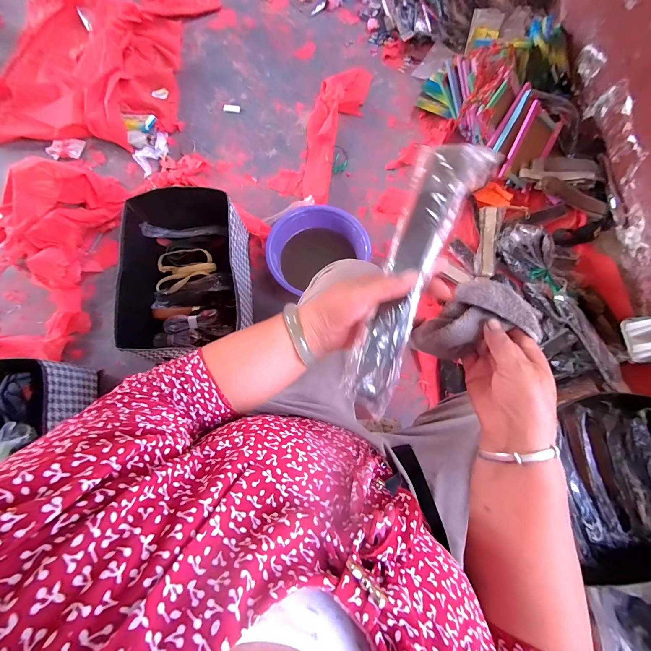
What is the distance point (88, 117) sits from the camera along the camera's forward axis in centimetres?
105.7

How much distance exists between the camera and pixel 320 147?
1114 mm

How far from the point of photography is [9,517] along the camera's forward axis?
0.136 metres

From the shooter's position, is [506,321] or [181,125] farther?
[181,125]

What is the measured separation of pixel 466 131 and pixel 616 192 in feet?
1.903

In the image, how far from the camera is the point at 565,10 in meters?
1.312

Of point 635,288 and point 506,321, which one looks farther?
point 635,288

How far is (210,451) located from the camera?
250 mm

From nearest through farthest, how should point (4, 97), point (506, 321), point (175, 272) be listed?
point (506, 321) < point (175, 272) < point (4, 97)

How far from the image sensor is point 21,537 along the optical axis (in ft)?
0.435

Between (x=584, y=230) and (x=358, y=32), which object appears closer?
(x=584, y=230)

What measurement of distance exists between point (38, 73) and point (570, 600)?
201.1 centimetres

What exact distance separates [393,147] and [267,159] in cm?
50.0

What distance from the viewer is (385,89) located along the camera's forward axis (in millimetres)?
1238

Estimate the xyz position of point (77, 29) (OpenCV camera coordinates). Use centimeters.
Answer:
(-106.5, -127.2, 129.8)

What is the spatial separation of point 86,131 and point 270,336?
132.7cm

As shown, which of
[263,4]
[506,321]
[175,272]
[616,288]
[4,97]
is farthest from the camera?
[263,4]

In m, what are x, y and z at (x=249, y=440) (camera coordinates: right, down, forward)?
(-0.066, 0.099, 0.261)

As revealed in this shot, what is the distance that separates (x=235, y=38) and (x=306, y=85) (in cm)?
39.2

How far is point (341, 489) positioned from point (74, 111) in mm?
1494

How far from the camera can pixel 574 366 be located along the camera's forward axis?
886 mm

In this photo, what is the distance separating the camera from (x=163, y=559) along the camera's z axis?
0.153m

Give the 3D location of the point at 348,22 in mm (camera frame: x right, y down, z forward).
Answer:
(102, -1358, 1351)
